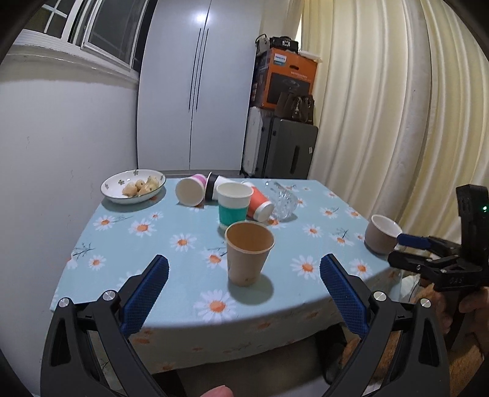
When painting this scene from back to front, would the pink cup at column 191, row 189 be painted after the brown paper cup at column 250, row 242? Answer in JSON.
Answer: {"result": "no"}
In a depth image where larger numbers mean farther from the camera, which would have the larger value, the brown paper cup at column 250, row 242 or the pink cup at column 191, row 189? Answer in JSON.
Answer: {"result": "the pink cup"}
